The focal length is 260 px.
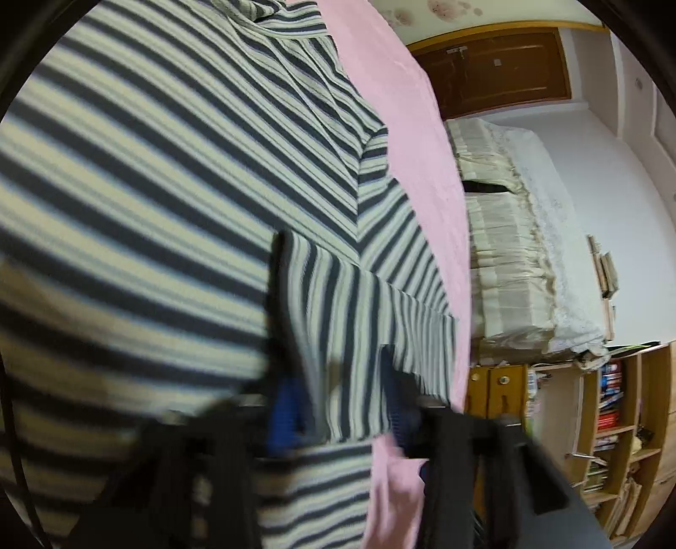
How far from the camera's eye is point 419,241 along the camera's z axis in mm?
245

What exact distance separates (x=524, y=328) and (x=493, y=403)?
0.33m

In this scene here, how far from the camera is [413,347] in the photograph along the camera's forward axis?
0.19m

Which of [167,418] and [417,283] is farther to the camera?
[417,283]

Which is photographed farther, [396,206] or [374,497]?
[396,206]

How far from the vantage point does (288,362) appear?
10.3cm

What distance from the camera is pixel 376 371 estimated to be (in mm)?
144

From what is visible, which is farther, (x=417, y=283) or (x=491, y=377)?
(x=491, y=377)

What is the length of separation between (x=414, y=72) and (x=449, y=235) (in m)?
0.69

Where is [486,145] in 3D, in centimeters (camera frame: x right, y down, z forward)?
(88.7, -84.2, 119.4)

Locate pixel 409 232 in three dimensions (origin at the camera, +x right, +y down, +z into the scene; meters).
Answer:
(0.066, -0.049, 0.229)

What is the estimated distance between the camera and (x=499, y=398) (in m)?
0.85

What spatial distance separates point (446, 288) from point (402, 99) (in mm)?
313

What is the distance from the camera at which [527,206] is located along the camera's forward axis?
39.73 inches

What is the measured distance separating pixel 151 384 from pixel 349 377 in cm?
9.3

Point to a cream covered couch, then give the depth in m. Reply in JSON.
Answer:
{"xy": [506, 262], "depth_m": 0.925}

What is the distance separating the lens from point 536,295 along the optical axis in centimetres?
84.4

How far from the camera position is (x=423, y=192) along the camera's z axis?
291 millimetres
